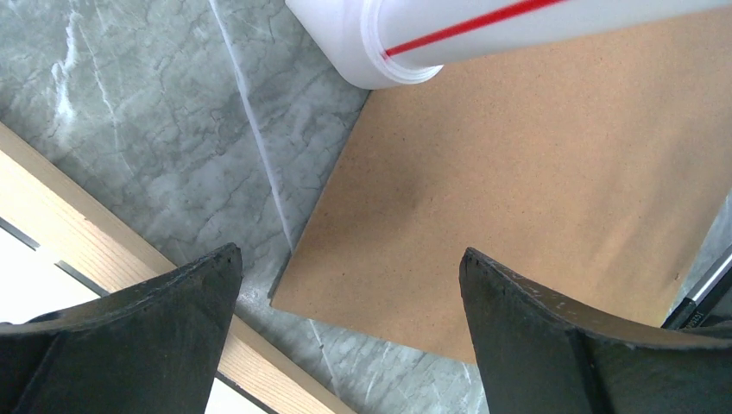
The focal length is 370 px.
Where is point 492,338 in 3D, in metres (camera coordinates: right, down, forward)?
(0.038, 0.039, 0.111)

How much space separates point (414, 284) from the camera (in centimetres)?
19.6

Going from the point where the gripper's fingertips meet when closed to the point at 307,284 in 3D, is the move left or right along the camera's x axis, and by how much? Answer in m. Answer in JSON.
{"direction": "left", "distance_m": 0.020}

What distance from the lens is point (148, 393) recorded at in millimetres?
86

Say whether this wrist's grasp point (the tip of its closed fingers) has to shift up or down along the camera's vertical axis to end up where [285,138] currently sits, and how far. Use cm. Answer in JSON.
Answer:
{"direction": "up", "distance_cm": 4.7}

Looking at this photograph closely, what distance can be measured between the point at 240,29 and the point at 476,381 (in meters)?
0.231

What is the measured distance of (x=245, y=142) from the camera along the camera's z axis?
149 millimetres

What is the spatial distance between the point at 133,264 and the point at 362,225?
93 millimetres

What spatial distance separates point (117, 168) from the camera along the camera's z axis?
13.4cm

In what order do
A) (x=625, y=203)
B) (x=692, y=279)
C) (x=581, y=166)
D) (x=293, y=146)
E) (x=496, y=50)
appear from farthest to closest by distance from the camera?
(x=692, y=279), (x=625, y=203), (x=581, y=166), (x=293, y=146), (x=496, y=50)

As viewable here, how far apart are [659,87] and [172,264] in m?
0.300

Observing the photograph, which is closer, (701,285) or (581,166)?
(581,166)

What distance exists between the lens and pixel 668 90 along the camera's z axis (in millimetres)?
243

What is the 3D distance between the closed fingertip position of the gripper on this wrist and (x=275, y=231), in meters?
0.036

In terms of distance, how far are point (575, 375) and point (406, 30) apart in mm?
86

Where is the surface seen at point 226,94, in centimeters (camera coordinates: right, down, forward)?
(-5.3, -4.4, 14.3)

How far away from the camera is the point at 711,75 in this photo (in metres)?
0.257

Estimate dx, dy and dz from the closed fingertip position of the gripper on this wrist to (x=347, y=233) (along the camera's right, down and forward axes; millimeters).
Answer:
(-2, -6, 24)

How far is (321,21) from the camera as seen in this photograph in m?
0.125

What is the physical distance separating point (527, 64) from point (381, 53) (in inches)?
4.69

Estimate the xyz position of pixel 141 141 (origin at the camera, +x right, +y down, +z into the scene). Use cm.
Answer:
(-8.2, -2.5, 13.5)

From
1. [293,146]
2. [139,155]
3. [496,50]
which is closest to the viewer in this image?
[496,50]

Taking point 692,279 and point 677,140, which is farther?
point 692,279

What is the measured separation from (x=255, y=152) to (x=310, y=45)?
0.049 m

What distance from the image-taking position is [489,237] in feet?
0.686

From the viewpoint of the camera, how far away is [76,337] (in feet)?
0.210
